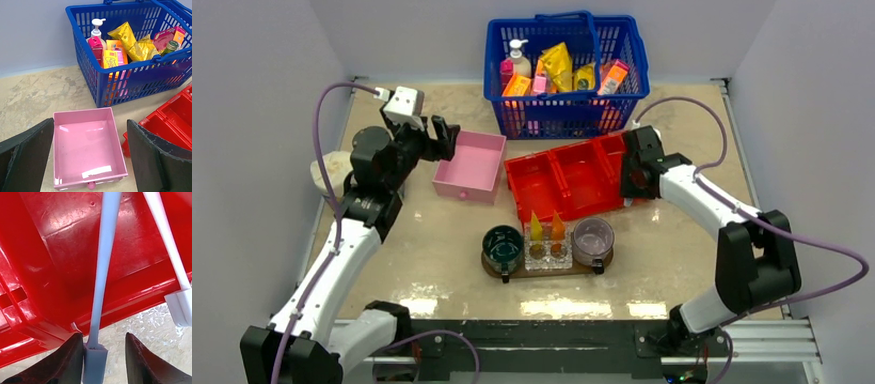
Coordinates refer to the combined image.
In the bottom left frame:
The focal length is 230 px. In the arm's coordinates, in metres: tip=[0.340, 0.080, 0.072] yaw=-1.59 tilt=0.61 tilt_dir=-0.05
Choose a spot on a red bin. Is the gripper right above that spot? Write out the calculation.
Red bin: at (4, 256)
Spot straight below the gripper: (103, 338)
Error right in the picture: about -0.050 m
Error up in the picture: about 0.053 m
Picture right, in the arm's axes = (cos(yaw), sin(yaw)) = (cos(-1.59), sin(-1.59)) = (-0.019, -1.000)
Picture up, in the arm's axes = (-sin(yaw), cos(yaw)) = (1.000, -0.019)
Move = error right * picture right + error up * picture up = -0.050 * (-0.019, -1.000) + 0.053 * (1.000, -0.019) = (0.054, 0.049) m
Goal = tip + move = (0.340, 0.080) + (0.054, 0.049) = (0.394, 0.129) m
Length of the move = sqrt(0.054^2 + 0.049^2) = 0.073 m
Lined up (within 0.02 m)? 0.073 >= 0.02, so no
